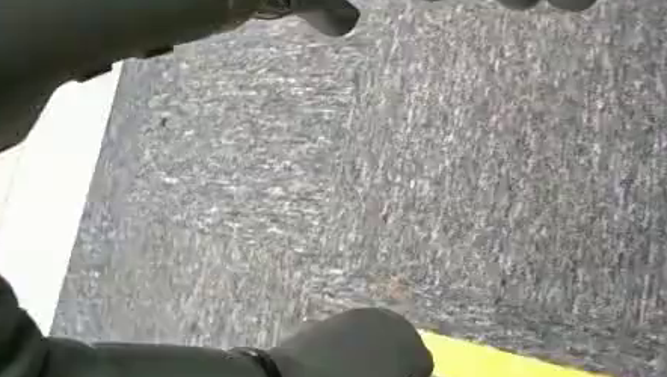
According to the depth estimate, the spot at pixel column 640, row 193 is 57 centimeters from the camera.
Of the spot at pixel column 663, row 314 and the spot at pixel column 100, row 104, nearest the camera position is the spot at pixel column 663, row 314.
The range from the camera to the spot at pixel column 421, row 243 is 73 centimeters.
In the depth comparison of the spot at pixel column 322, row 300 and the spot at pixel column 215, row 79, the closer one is the spot at pixel column 322, row 300.
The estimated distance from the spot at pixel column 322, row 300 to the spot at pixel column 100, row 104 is 63 centimeters.
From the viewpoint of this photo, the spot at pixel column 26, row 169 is 116 centimeters away.
